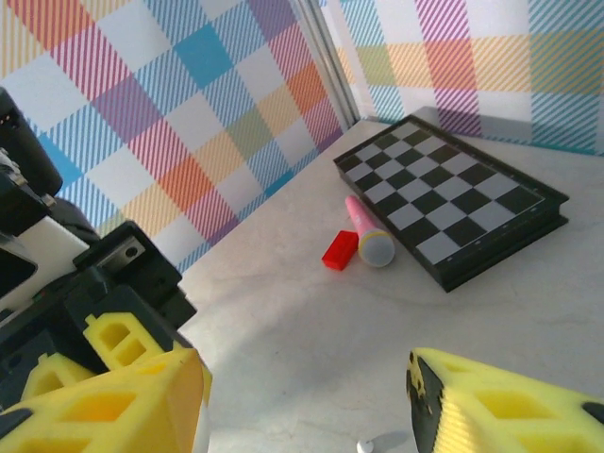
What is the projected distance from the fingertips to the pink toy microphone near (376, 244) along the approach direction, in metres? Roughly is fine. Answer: about 0.39 m
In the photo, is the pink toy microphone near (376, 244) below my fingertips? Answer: no
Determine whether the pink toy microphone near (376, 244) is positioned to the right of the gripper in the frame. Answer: yes
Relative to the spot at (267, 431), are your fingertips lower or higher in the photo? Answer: higher
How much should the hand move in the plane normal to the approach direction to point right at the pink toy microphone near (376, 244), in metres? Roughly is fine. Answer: right 0.11 m, down 0.18 m
